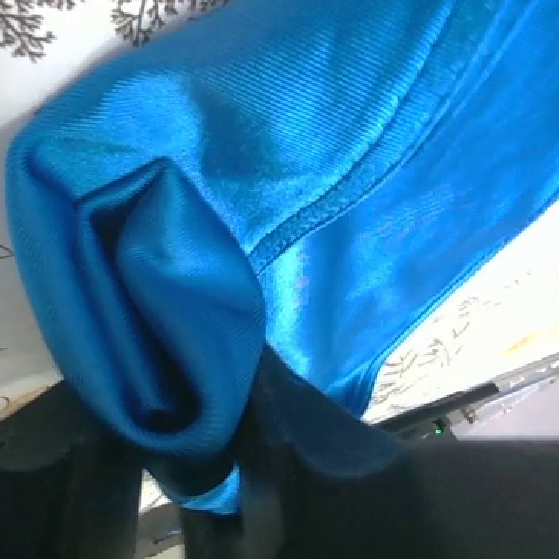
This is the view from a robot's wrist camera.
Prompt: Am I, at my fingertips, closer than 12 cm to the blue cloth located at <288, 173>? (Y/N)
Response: Y

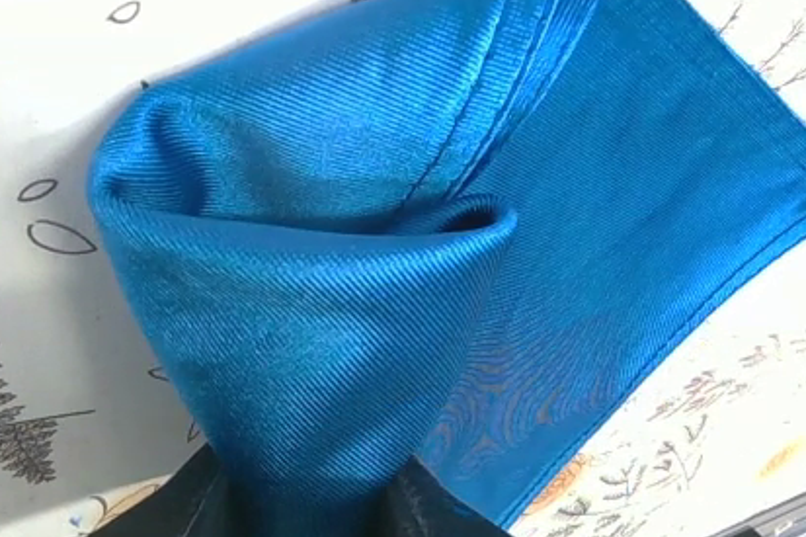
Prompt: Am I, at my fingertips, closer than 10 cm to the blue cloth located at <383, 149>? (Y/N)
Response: Y

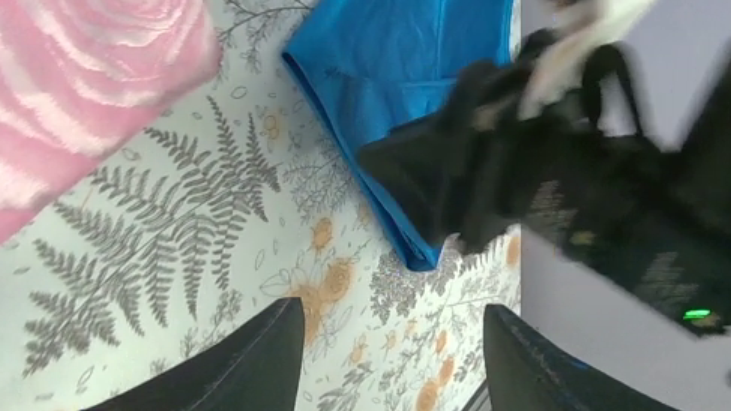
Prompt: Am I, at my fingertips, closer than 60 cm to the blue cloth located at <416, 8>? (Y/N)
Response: Y

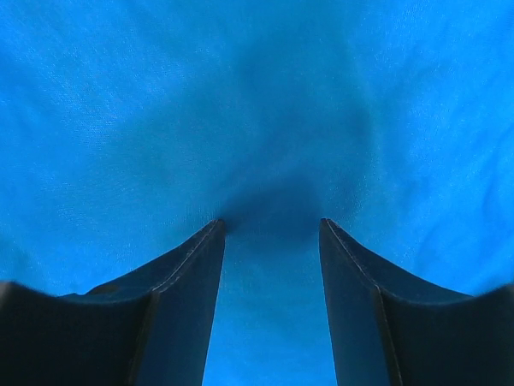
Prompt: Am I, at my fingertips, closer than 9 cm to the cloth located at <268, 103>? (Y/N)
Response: Y

